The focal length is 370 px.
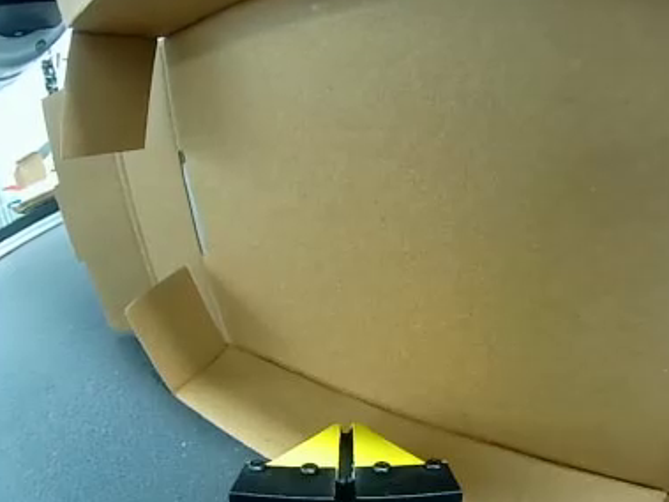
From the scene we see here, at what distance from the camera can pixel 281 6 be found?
94mm

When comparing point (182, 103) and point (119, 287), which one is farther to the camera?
point (119, 287)

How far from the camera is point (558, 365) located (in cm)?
8.7

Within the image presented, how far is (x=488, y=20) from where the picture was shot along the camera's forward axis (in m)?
0.068

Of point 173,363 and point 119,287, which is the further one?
point 119,287

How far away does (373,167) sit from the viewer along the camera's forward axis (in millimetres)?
101

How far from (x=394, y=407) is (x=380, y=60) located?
0.112 metres

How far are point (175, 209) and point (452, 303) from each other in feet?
0.382

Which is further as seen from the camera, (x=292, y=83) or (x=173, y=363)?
(x=173, y=363)

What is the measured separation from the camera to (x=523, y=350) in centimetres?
9.3

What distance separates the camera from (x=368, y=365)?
0.408 ft

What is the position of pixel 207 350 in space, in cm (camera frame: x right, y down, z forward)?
(-5.8, 4.5, 15.8)

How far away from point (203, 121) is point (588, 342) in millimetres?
146

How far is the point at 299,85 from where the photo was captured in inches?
4.07

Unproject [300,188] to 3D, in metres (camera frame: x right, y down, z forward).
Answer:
(-0.010, -0.020, 0.115)

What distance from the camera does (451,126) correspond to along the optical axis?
0.085 m

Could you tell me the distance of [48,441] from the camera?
113mm

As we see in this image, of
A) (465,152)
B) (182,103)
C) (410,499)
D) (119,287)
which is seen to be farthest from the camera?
(119,287)

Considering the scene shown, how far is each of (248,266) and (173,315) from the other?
4.2cm

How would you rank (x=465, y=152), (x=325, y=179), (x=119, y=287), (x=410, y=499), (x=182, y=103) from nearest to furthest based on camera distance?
(x=410, y=499), (x=465, y=152), (x=325, y=179), (x=182, y=103), (x=119, y=287)

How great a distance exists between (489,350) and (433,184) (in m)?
0.050

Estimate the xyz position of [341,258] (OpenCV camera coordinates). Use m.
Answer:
(0.002, 0.002, 0.116)

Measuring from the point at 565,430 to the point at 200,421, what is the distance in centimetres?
13.2
